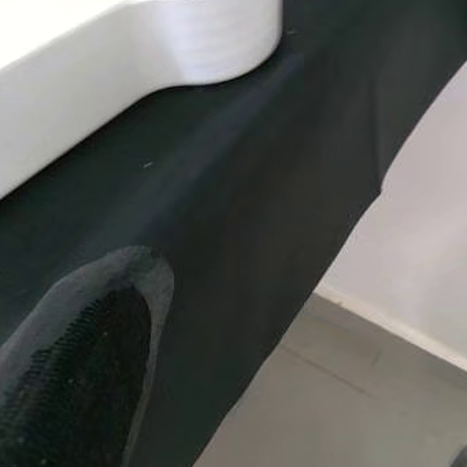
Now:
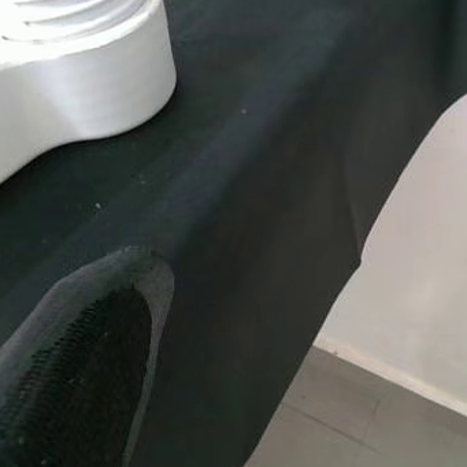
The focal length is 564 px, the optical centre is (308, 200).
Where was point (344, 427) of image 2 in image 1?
[344, 374]
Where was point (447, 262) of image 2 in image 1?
[455, 216]
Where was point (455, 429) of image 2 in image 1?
[451, 380]
